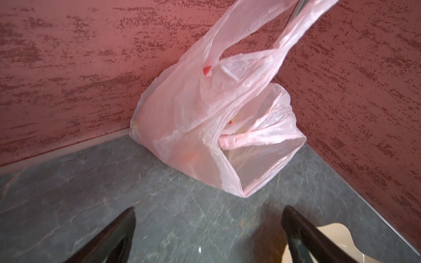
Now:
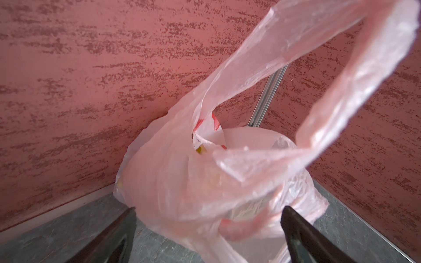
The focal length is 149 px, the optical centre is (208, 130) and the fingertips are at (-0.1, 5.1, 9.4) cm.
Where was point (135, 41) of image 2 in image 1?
out of view
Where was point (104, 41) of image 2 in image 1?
out of view
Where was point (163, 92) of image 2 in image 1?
[174, 43]
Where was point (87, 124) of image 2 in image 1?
[107, 66]
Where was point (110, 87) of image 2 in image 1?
[127, 31]
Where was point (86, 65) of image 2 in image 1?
[107, 6]
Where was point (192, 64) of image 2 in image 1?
[203, 16]
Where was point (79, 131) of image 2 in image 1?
[100, 73]
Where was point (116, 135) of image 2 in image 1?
[131, 82]
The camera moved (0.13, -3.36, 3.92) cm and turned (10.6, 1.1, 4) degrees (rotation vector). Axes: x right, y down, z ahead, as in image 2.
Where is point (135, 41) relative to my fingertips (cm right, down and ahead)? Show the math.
Same point in image 1: out of view, so can't triangulate
Depth by eye ~ 20.8 cm
Right of the camera ~ -10.3 cm
Down from the camera ~ -11.6 cm
Offset = (right, down, depth) - fingertips = (-10.3, -11.6, 20.8) - (-0.1, 5.1, 9.4) = (-10.2, -16.7, 11.4) cm
Between the fingers? no
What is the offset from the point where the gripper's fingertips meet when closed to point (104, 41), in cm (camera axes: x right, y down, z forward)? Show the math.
Same point in image 1: out of view, so can't triangulate
Depth by eye ~ 18.7 cm
Right of the camera ~ -13.2 cm
Down from the camera ~ -10.5 cm
Offset = (right, down, depth) - fingertips = (-13.2, -10.5, 18.7) - (-0.1, 5.1, 9.4) = (-13.1, -15.6, 9.3) cm
Between the fingers? no
